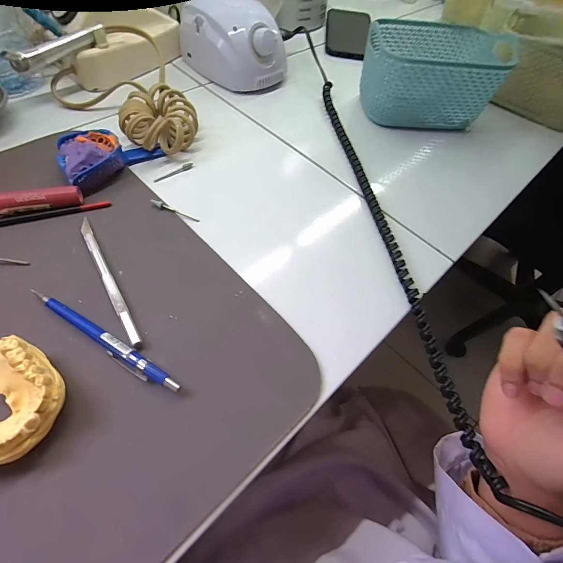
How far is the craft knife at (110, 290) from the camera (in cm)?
25.5
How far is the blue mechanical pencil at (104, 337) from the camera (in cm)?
22.6
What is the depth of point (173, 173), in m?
0.334
